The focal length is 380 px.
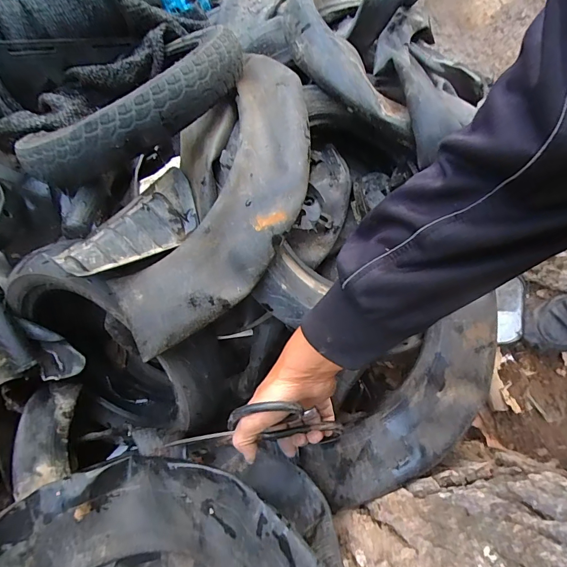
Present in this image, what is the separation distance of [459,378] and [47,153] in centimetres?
58.8

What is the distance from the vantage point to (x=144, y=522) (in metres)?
0.484

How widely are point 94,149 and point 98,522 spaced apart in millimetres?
447

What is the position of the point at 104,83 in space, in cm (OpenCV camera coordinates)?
(-28.6, -32.1, 59.9)

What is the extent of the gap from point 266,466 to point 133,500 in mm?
174

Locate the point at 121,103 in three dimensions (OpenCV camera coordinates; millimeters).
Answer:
(-175, -196, 406)

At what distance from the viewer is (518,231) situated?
9.58 inches

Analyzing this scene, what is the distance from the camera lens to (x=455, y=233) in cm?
26.1

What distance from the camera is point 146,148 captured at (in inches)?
17.29

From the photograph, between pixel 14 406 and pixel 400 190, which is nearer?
pixel 400 190

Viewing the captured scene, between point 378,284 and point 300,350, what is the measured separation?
115mm

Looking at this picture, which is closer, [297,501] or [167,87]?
[167,87]

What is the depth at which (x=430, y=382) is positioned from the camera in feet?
1.682

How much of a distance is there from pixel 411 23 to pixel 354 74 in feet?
0.879

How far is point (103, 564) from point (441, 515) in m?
0.398

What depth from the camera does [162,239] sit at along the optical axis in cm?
47.0

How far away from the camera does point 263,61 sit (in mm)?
557

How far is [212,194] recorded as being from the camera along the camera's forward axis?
45.7 centimetres

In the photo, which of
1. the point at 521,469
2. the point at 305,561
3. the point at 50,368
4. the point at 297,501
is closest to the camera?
the point at 305,561

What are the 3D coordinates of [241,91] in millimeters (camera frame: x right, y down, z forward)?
(-56, -257, 501)

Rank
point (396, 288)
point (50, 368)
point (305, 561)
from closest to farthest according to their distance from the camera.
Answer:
point (396, 288)
point (305, 561)
point (50, 368)

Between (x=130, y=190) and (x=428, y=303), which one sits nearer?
(x=428, y=303)

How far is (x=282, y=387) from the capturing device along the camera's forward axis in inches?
15.18
